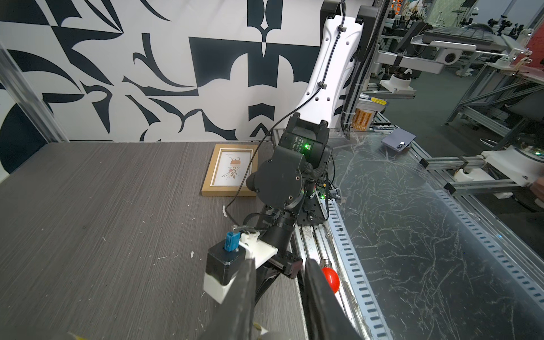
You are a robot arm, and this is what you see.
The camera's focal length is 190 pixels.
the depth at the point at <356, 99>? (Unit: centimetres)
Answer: 72.7 centimetres
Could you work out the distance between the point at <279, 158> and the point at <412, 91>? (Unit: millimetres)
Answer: 1286 millimetres
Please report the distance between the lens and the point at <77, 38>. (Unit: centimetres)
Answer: 50.8 centimetres
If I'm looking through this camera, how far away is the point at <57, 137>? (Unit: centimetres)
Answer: 63.2 centimetres
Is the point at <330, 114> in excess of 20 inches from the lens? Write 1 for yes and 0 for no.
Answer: 0
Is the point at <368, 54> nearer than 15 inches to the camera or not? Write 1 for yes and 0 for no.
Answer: 0
